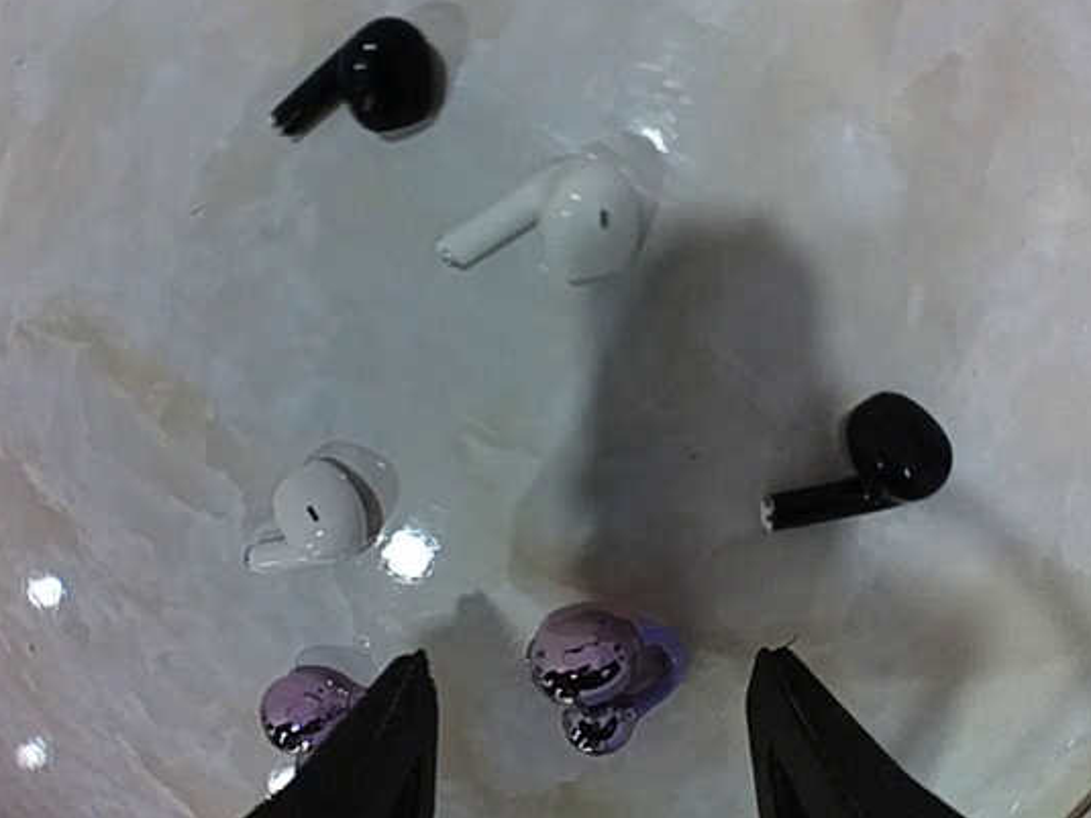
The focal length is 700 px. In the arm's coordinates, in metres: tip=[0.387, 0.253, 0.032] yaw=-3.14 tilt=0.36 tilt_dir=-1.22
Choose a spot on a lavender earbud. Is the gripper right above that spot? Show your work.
Lavender earbud: at (606, 668)
Where the gripper would land: (599, 654)
Error right in the image: about 0.001 m
Error up in the image: about -0.003 m
Image right, in the arm's axes = (cos(yaw), sin(yaw)) = (cos(-3.14), sin(-3.14)) = (-1.000, -0.002)
Image up, in the arm's axes = (-sin(yaw), cos(yaw)) = (0.002, -1.000)
Move = error right * image right + error up * image up = 0.001 * (-1.000, -0.002) + (-0.003) * (0.002, -1.000) = (-0.001, 0.003) m
New position = tip + move = (0.387, 0.253) + (-0.001, 0.003) = (0.386, 0.256) m
Length of the move = sqrt((-0.001)^2 + 0.003^2) = 0.003 m
Lined up (within 0.02 m)? 0.003 < 0.02, so yes
